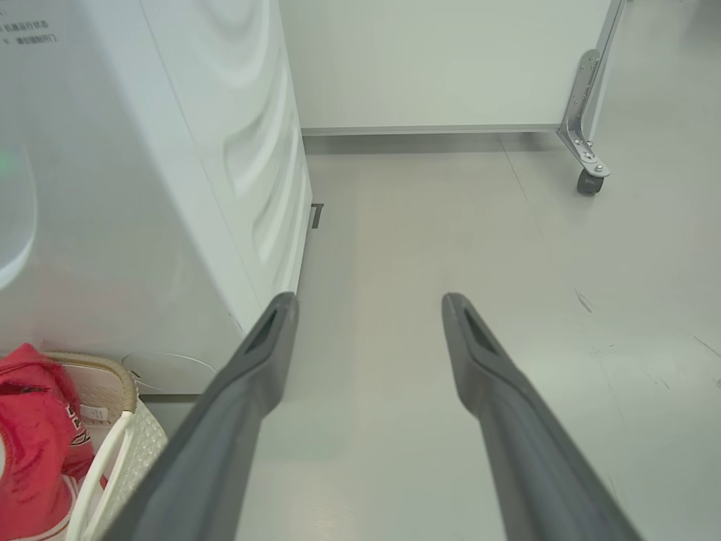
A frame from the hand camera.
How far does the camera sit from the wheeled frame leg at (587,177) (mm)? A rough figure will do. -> 761 mm from the camera.
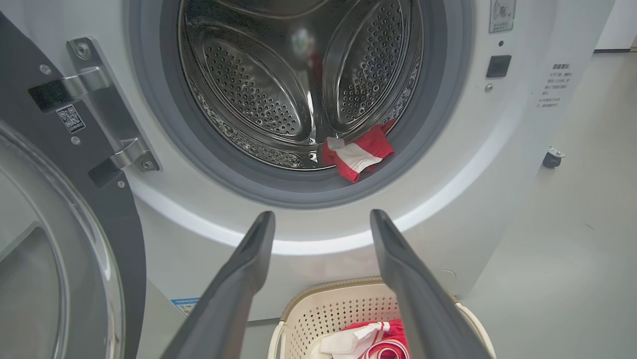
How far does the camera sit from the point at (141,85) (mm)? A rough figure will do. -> 240 mm from the camera.
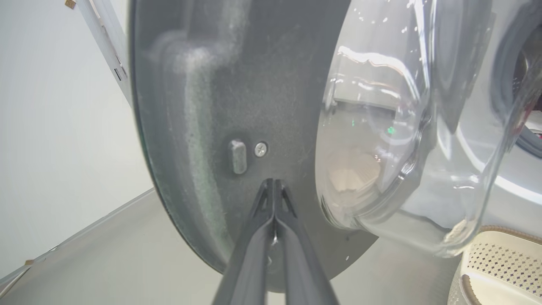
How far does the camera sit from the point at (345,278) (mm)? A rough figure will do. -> 461 mm from the camera.
